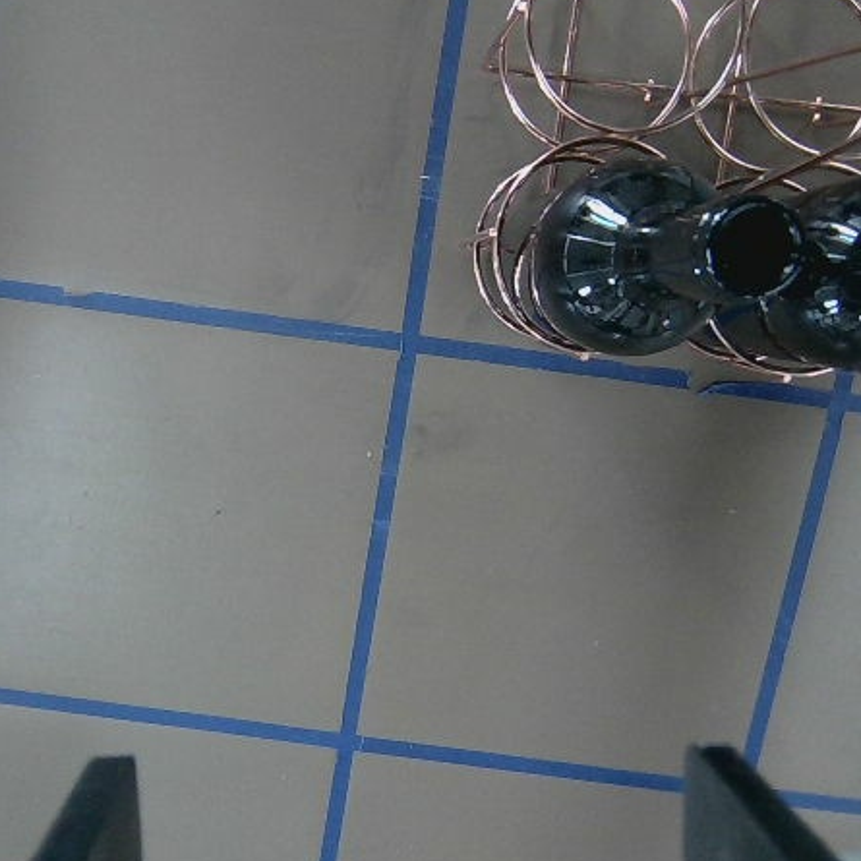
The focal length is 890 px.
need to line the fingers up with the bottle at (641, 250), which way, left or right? right
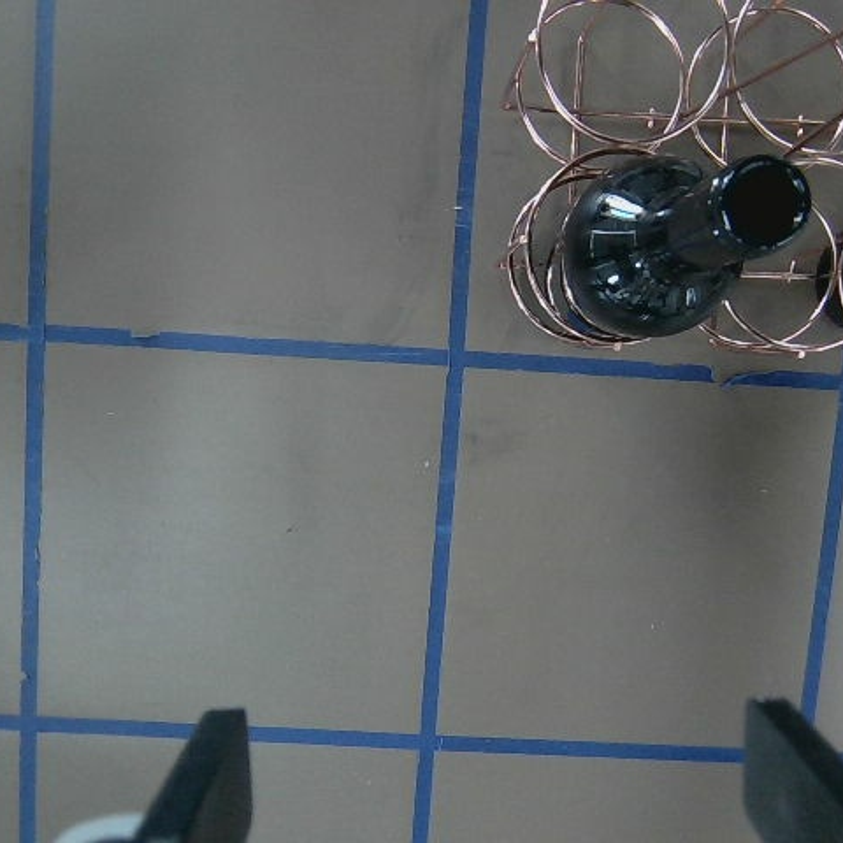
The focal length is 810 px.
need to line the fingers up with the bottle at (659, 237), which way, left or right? right
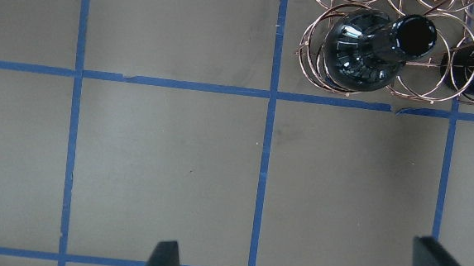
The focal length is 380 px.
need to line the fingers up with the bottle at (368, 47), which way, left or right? right
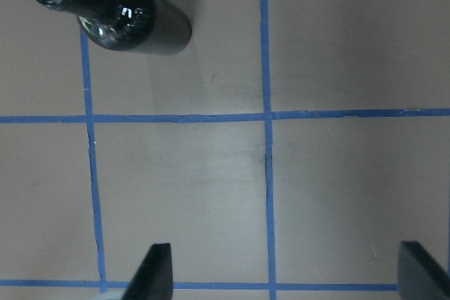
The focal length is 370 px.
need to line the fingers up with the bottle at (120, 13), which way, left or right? left
